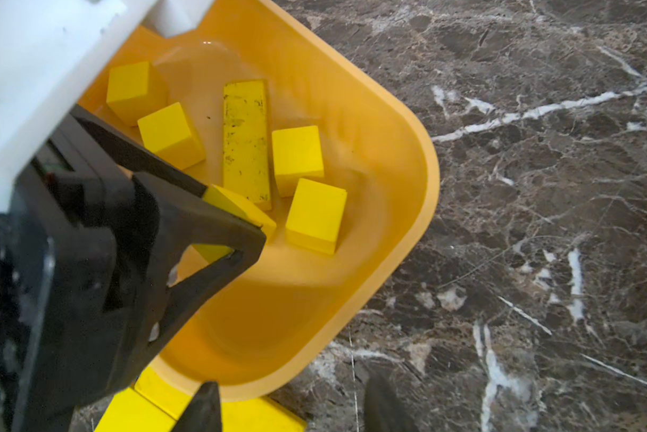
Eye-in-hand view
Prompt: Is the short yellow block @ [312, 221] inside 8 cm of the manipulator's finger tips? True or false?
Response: false

